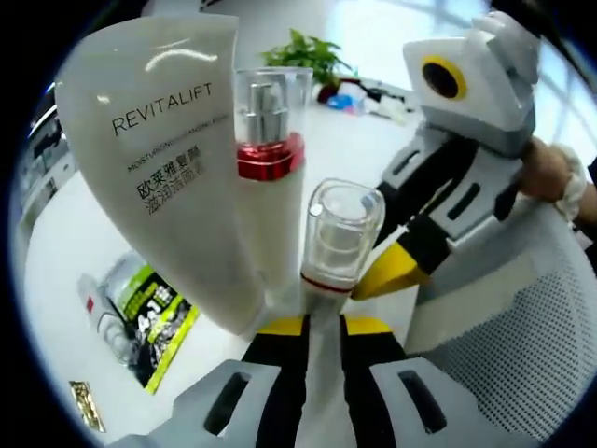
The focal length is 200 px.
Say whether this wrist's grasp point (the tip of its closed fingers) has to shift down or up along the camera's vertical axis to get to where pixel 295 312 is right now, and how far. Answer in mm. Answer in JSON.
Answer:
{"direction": "down", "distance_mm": 19}

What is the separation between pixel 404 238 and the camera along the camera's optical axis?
0.099 m

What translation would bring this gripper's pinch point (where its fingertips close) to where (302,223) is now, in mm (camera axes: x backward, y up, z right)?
(-108, 58, -15)

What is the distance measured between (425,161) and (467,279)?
0.446 ft

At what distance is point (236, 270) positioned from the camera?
8.3 centimetres

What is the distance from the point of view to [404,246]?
0.098 m

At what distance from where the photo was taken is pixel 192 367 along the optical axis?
0.106m

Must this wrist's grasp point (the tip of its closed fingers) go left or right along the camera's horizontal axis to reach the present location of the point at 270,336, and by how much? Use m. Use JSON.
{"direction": "left", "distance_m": 0.020}

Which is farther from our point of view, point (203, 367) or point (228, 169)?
point (203, 367)

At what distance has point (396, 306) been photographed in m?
0.169

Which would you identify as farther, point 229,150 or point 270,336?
point 270,336

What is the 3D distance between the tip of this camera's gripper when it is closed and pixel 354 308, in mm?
58

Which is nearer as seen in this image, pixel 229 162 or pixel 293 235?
pixel 229 162

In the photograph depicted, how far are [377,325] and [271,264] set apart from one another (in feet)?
0.244

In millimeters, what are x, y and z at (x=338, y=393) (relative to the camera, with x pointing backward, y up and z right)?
(-112, -124, 16)

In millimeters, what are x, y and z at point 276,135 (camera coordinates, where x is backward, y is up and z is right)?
(-76, 40, -17)

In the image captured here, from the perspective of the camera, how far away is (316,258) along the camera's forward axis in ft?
0.277

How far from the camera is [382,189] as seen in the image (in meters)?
0.125

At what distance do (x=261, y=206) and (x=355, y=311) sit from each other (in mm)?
127

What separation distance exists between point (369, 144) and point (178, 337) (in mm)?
518

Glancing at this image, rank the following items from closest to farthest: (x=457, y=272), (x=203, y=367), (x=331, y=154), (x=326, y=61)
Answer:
(x=203, y=367) → (x=457, y=272) → (x=331, y=154) → (x=326, y=61)

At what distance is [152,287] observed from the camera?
14.1 centimetres

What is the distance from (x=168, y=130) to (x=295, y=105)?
59 millimetres

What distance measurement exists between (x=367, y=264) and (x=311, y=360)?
0.367 feet

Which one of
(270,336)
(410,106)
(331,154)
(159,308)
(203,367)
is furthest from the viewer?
(410,106)

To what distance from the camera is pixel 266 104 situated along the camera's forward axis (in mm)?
65

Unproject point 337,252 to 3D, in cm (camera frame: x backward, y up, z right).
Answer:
(-7.9, -0.9, 0.8)
